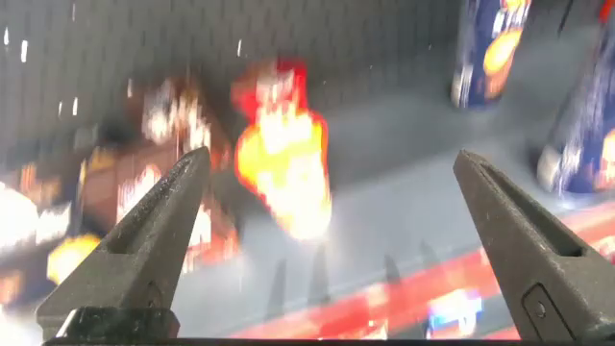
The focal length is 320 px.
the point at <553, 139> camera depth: 299 millimeters
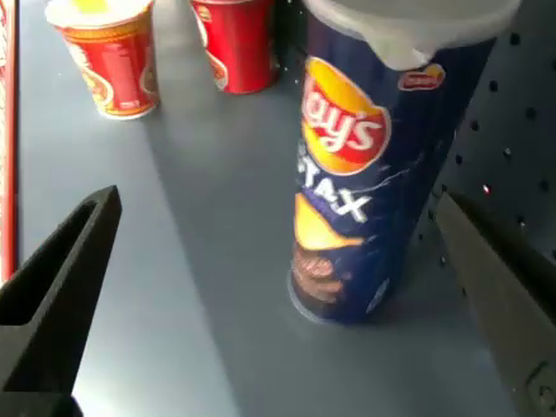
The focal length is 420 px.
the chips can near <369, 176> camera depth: 179 millimeters
